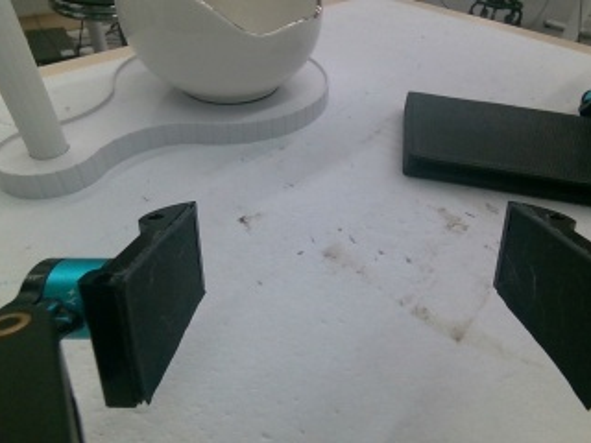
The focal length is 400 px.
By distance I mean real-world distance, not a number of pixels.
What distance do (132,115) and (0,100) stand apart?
116mm

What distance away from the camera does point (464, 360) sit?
0.16m

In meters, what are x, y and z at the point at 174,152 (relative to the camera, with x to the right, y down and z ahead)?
(-0.078, -0.045, 0.263)

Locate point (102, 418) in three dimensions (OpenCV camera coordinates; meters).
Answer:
(-0.066, 0.068, 0.140)

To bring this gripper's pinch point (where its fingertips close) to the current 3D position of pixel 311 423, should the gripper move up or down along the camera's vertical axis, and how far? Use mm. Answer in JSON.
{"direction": "down", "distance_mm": 64}

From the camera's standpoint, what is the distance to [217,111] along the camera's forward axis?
279 mm

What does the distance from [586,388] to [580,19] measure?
3112mm

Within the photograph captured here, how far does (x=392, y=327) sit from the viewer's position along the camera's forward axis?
170 millimetres

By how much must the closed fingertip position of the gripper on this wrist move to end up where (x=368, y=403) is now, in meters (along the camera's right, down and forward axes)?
(0.012, 0.060, 0.033)

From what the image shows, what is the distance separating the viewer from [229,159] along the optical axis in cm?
26.0

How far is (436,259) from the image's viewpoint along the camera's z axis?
0.20 metres

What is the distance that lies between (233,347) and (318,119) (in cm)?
19.8

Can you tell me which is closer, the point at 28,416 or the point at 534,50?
the point at 28,416

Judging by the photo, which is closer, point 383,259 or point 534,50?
point 383,259

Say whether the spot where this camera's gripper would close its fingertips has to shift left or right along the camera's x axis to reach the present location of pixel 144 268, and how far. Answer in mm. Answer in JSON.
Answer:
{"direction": "left", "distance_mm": 44}

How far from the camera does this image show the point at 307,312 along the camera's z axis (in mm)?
175

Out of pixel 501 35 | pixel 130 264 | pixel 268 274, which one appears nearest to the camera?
pixel 130 264

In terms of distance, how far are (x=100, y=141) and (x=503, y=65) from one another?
39.6 cm

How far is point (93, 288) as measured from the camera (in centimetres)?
6.9

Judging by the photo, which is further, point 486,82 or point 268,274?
point 486,82

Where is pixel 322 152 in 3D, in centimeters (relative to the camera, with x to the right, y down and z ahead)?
(1.8, -4.7, 27.1)

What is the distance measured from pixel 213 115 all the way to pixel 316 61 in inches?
6.48

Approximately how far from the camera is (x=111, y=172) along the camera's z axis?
0.24m

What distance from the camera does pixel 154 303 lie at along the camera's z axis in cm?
8.0

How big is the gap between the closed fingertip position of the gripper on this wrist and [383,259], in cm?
9.2

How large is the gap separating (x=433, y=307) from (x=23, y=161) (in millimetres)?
230

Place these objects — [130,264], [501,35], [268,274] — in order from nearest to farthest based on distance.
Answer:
[130,264] < [268,274] < [501,35]
